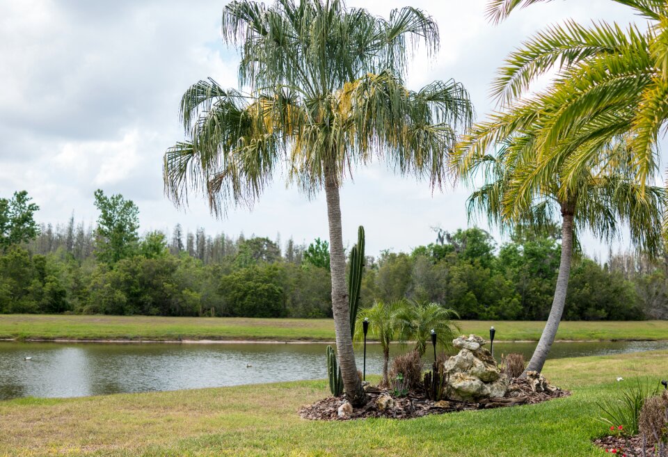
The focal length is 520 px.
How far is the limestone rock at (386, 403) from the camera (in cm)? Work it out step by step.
Endpoints: (375, 403), (395, 403)
True size: about 36.0 cm
Size in the image = 395 - 375 = 20 px
Distance = focal length * true size / size in the image = 520 * 36.0 / 20 = 936.0 cm
